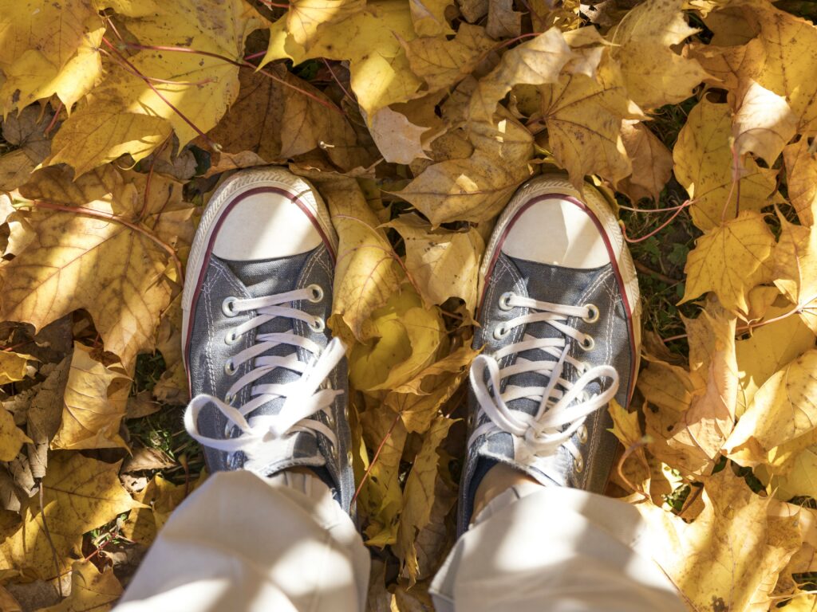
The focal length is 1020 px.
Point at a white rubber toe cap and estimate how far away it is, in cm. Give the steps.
Position in the image: (556, 236)
Edges: (509, 228), (606, 245)
Size in the image = sqrt((606 - 509)^2 + (245 - 228)^2) = 98 px
Real size ≈ 6.5 cm
Distance from the camera = focal length * real size / size in the image = 1020 * 6.5 / 98 = 67.7 cm
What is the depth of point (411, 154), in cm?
63.0
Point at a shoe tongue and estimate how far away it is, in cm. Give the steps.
Position in the image: (263, 287)
Edges: (268, 260), (274, 470)
Size in the image = sqrt((274 - 268)^2 + (470 - 260)^2) = 210 px
Real size ≈ 14.1 cm
Distance from the camera = focal length * real size / size in the image = 1020 * 14.1 / 210 = 68.5 cm
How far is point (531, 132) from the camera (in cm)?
64.9
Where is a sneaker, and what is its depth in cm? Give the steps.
Position in the image: (551, 339)
Edges: (537, 479), (569, 182)
Size in the image = sqrt((569 - 537)^2 + (479 - 182)^2) = 299 px
Real size ≈ 19.7 cm
Distance from the camera = focal length * real size / size in the image = 1020 * 19.7 / 299 = 67.2 cm
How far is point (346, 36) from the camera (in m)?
0.613
